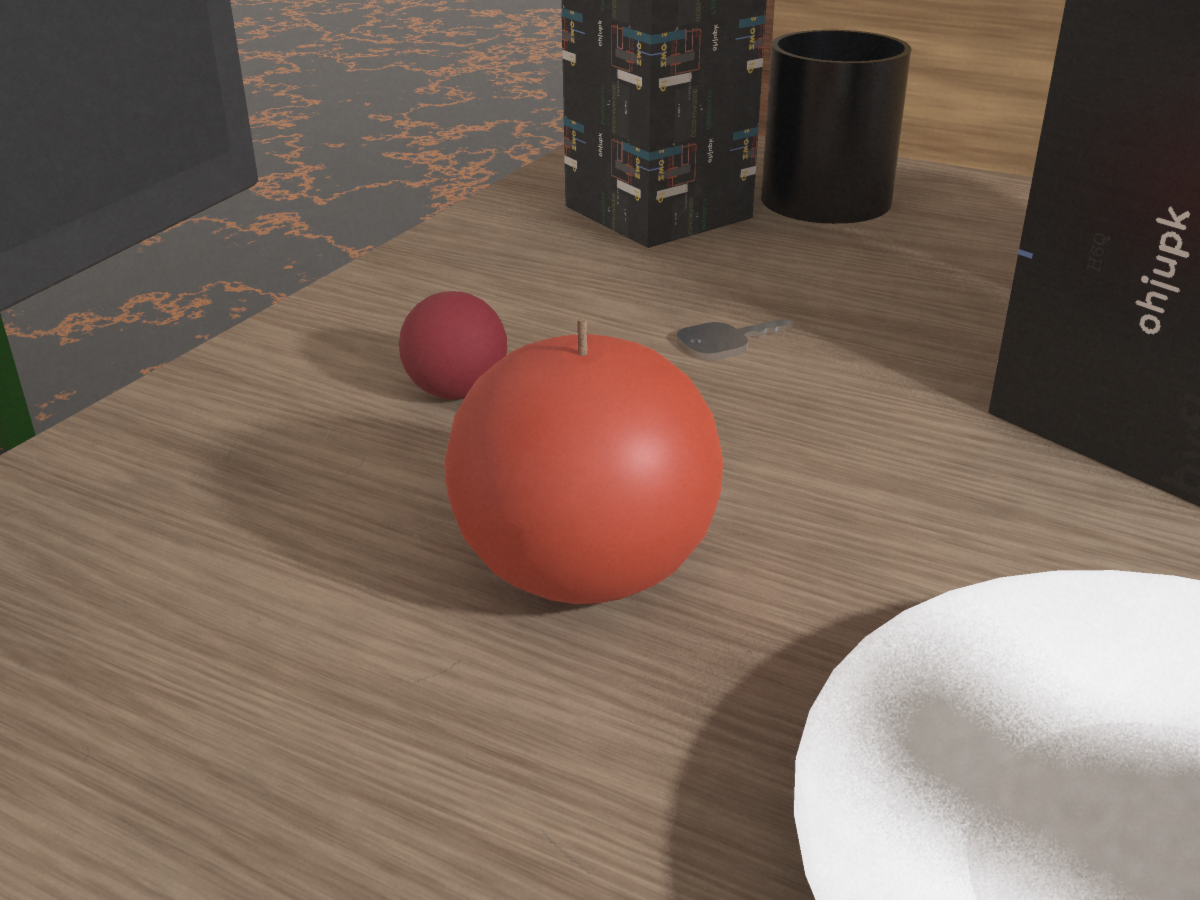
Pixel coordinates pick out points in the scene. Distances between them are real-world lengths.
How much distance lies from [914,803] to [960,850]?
0.045 feet

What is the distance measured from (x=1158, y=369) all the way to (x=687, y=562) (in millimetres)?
163

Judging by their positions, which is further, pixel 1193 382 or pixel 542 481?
pixel 1193 382

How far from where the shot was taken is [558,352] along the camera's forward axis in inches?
12.99

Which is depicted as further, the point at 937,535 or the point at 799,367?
the point at 799,367

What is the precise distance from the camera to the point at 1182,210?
1.193ft

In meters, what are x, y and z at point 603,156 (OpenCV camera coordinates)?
(0.002, -0.141, 0.586)

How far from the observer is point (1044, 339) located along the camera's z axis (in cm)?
41.6

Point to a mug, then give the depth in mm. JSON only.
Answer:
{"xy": [834, 124], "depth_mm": 581}

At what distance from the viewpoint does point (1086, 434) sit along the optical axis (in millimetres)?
416

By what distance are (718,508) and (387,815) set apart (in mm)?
155

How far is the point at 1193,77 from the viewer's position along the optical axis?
1.142 feet

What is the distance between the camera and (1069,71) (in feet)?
1.23

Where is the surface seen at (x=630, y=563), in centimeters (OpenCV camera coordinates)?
(0.8, 3.0, 32.0)

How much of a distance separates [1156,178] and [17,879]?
0.36 m

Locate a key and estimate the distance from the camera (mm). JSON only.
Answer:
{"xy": [723, 338], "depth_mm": 491}

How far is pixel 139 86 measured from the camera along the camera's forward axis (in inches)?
10.57

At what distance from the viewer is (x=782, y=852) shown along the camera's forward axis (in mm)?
276

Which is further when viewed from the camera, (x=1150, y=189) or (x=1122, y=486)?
(x=1122, y=486)
